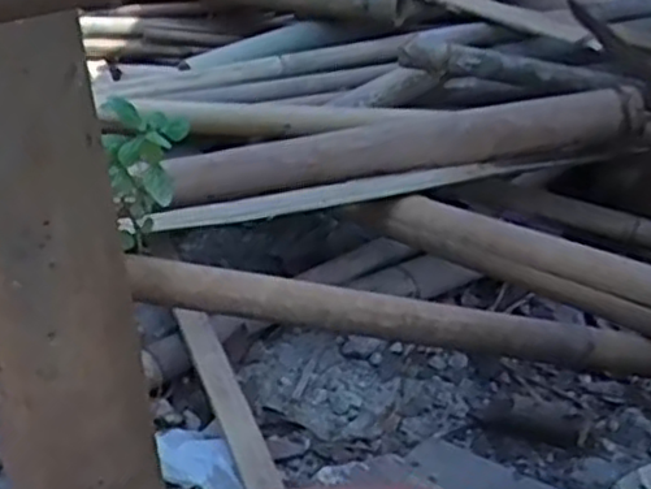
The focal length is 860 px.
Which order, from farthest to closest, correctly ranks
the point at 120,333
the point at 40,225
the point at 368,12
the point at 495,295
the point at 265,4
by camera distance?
the point at 265,4, the point at 368,12, the point at 495,295, the point at 120,333, the point at 40,225

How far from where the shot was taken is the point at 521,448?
3.240 ft

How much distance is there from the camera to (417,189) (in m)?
1.12

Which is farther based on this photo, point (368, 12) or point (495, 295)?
point (368, 12)

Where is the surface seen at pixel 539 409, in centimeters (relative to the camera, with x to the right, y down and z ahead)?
(24.5, 18.8, 99.0)

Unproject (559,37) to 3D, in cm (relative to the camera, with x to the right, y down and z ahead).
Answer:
(37.6, -33.4, 139.3)

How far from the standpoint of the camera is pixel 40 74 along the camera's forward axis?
42.7cm

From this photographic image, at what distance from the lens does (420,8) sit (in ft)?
5.00

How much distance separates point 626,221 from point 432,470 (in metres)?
0.57

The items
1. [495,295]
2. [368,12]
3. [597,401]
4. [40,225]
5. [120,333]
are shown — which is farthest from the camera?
[368,12]

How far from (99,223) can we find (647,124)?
3.148ft

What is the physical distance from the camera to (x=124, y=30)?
162.0 centimetres

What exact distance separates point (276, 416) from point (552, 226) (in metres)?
0.56

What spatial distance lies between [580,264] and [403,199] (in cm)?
25.6

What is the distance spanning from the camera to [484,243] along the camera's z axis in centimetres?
92.0

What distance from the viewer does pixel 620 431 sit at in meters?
1.03

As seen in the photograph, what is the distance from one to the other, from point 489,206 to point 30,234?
94.3cm

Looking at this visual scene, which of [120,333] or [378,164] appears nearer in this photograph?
[120,333]

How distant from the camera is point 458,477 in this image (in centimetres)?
91.6

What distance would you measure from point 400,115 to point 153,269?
1.866ft

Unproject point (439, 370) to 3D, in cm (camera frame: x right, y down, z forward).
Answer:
(14.7, 16.2, 111.0)

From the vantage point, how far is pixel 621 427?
1.03 meters

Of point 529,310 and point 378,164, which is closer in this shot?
point 378,164
